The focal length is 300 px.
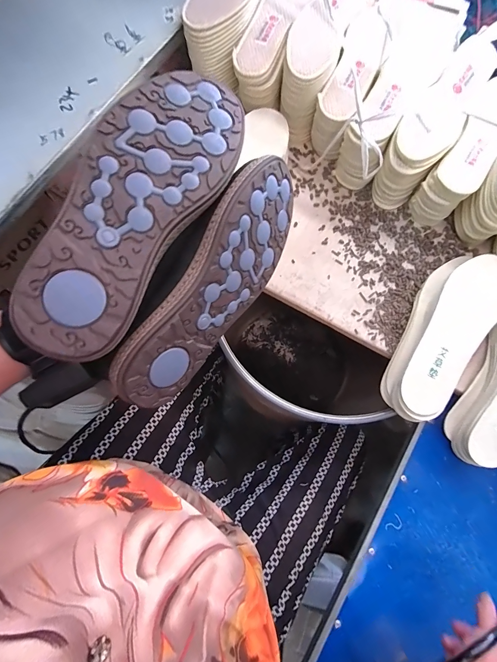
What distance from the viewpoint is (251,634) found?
210mm

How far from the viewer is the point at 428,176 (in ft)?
1.460

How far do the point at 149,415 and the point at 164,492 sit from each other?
195mm

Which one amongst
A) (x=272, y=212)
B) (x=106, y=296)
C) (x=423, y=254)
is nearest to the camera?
(x=106, y=296)

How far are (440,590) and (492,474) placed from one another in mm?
174

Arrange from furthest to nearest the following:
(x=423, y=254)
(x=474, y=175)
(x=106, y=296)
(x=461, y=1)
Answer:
(x=461, y=1)
(x=423, y=254)
(x=474, y=175)
(x=106, y=296)

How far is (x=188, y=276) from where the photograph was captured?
27.1 cm

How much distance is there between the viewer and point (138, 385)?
260 millimetres

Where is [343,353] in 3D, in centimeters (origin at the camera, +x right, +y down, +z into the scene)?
(33.6, 8.2, 104.5)

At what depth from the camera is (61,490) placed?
23.0cm

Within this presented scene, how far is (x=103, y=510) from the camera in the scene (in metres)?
0.227

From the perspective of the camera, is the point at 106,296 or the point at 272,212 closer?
the point at 106,296

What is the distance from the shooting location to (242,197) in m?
0.270

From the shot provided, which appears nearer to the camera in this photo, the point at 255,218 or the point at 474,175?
the point at 255,218

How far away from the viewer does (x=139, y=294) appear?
9.70 inches

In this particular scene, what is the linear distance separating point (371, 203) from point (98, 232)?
42.5cm

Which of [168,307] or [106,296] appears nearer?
[106,296]

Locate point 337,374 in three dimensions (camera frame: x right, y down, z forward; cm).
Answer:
(30.9, 15.2, 102.3)

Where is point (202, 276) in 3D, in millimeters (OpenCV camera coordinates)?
(-39, -46, 269)

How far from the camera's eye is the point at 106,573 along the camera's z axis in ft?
0.645

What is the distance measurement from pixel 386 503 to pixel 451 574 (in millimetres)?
124

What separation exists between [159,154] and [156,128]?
0.021 m

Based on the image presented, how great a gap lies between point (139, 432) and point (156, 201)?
0.326m
